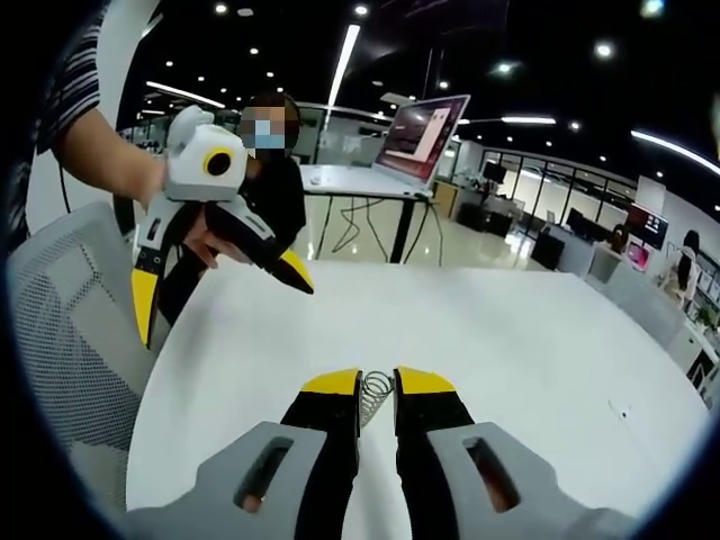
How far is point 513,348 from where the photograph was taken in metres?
0.298

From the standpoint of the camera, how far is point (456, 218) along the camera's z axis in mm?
4394

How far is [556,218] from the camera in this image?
12.060 ft

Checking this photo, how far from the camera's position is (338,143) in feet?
15.329

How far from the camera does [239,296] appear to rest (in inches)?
11.90

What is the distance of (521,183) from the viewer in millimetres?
4414

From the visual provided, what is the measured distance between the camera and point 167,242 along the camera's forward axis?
13.3 cm

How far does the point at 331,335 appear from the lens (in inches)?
10.83

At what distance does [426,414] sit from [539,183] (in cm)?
569.6

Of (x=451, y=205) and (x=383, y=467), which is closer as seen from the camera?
(x=383, y=467)

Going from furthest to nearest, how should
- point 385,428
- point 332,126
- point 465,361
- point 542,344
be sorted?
point 332,126, point 542,344, point 465,361, point 385,428

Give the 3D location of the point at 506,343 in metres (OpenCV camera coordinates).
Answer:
(0.209, 0.119, 0.308)

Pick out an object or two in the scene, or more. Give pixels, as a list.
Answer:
- mesh chair [68, 336]
- spring [378, 390]

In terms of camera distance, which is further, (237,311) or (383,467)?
(237,311)

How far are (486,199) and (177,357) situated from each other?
4942 millimetres

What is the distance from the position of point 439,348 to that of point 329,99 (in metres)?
5.530

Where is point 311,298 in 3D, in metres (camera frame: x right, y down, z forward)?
(-0.086, 0.047, 0.335)

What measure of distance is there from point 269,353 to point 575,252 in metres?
4.537
